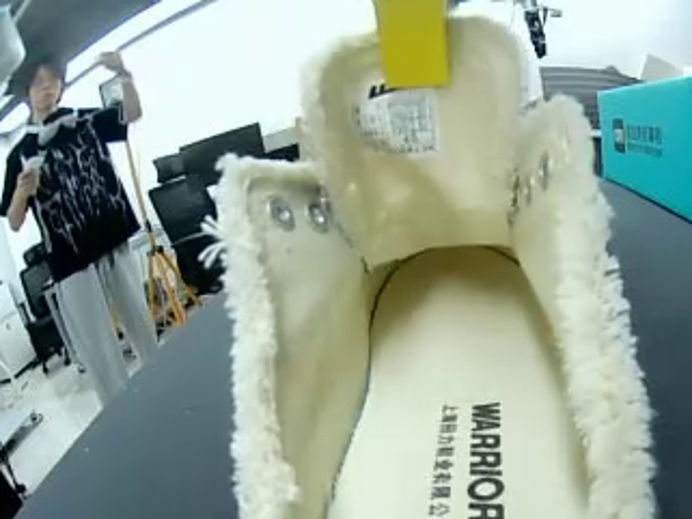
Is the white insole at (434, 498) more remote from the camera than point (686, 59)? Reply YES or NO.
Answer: NO
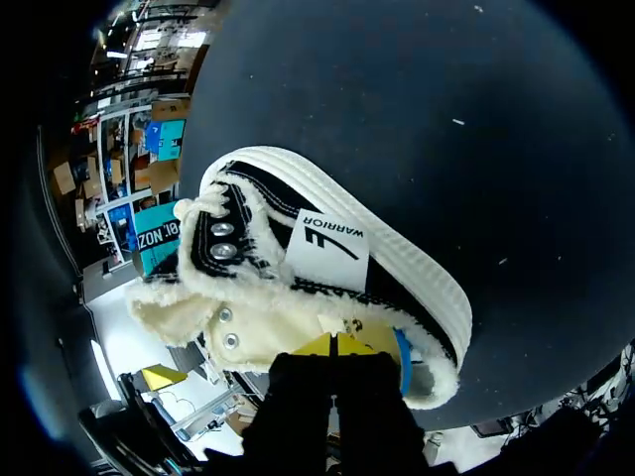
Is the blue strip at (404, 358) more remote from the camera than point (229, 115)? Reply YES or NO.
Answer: NO
